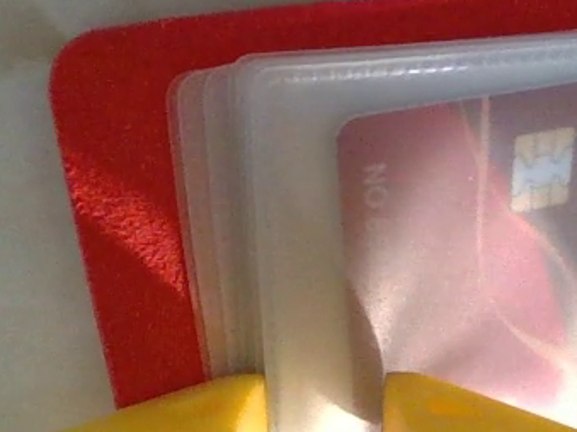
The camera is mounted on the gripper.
Work out how much the end effector should move sideways and vertically to point at the red cover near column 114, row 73. Give it in m.

left: 0.022 m and up: 0.049 m

